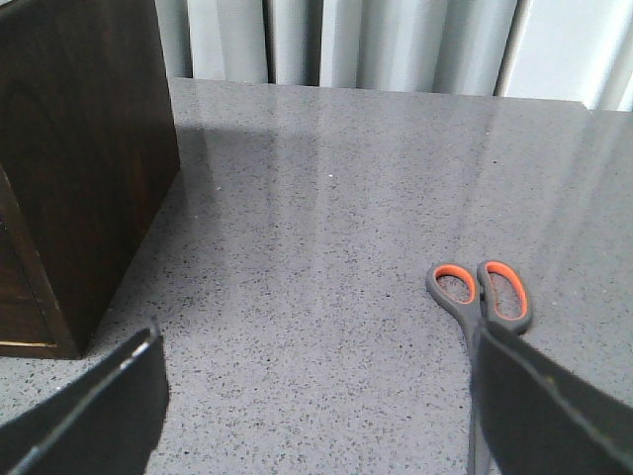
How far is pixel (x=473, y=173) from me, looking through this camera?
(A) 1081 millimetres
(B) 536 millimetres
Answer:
(B)
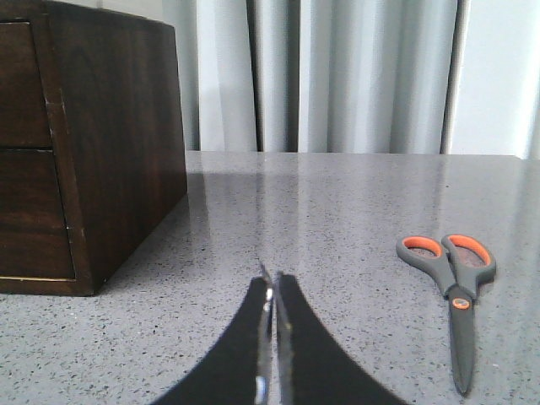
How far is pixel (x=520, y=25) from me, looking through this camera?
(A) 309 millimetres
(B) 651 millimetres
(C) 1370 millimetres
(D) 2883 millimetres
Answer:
(B)
